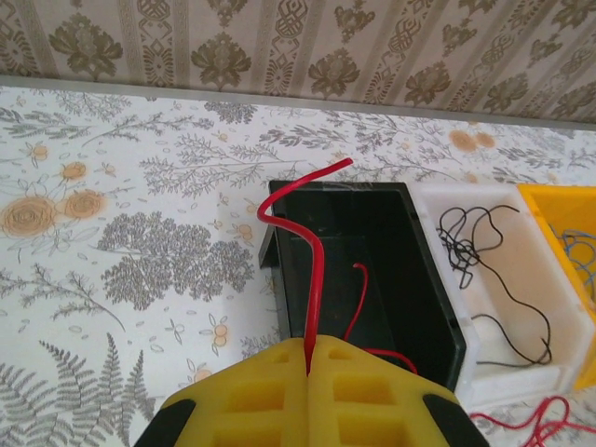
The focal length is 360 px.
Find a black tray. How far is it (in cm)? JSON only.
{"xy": [365, 223], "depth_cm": 34.2}
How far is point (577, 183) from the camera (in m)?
0.506
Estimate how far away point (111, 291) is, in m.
0.283
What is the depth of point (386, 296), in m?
0.326
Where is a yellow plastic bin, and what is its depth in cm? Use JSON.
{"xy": [562, 209], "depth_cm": 38.7}
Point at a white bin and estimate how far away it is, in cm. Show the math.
Location: (531, 270)
Opposite edges: (484, 185), (533, 397)
Size in pixels = √((533 - 484)² + (397 - 185)²) = 218 px
Actual size ≈ 18.2 cm
Distance from the camera = focal length · actual size / size in pixels = 360 · 18.2 / 218 = 30.1 cm
